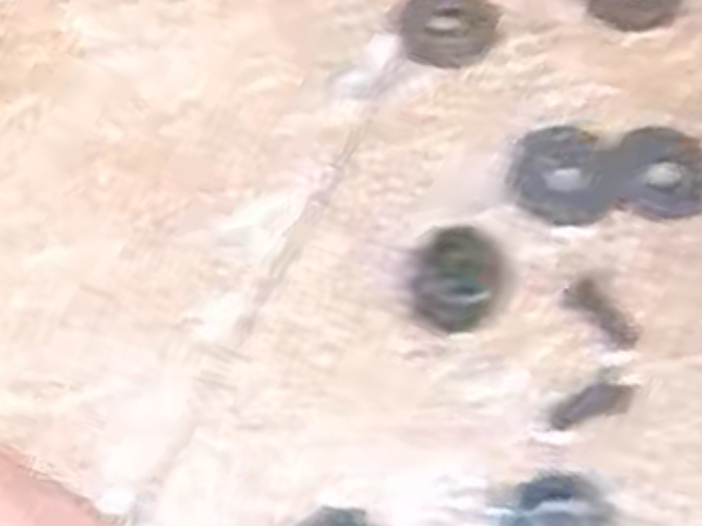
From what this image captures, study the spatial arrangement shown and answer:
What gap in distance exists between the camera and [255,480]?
1.261ft

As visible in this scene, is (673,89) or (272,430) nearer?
(272,430)

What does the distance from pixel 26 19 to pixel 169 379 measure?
0.407 feet

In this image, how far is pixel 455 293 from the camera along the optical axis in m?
0.408

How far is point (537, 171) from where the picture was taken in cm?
43.2

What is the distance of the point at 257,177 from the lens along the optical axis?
430mm

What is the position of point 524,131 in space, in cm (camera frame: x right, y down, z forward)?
(4.6, -3.5, 44.0)

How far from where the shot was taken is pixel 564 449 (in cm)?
38.7

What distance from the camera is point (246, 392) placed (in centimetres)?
39.7

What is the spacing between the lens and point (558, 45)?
0.456 metres

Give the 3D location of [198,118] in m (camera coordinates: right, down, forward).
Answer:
(-0.042, -0.039, 0.441)

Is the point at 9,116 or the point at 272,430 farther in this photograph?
the point at 9,116

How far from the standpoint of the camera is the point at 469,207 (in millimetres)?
422

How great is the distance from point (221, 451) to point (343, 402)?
0.105 ft

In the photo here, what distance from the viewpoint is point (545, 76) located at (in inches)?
17.74

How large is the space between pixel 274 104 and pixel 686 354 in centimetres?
12.8

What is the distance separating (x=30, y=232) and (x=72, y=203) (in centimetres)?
1.4

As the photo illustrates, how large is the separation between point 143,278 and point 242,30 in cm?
8.6

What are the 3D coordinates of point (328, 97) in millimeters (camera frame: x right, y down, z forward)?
(-6, -45, 446)

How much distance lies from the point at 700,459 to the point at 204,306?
0.124 meters
